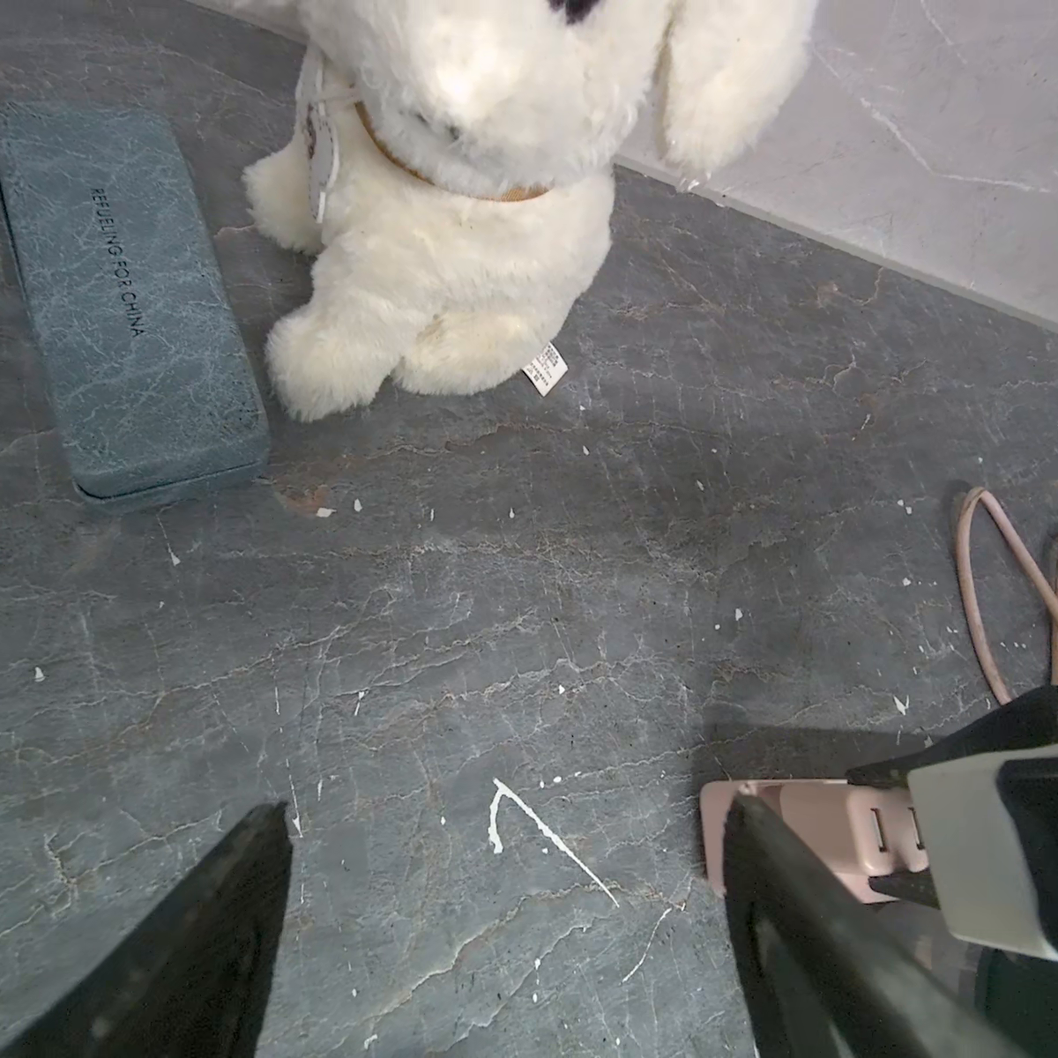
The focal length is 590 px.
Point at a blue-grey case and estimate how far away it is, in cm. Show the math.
Location: (134, 324)
Edges: (78, 106), (181, 495)
Span in pixels = √((181 - 78)² + (495 - 106)²) = 402 px
True span ≈ 16.2 cm
Depth = focal length · true span / span in pixels = 590 · 16.2 / 402 = 23.8 cm
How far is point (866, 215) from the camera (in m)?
0.491
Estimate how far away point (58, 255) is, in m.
0.221
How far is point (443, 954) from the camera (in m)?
0.214
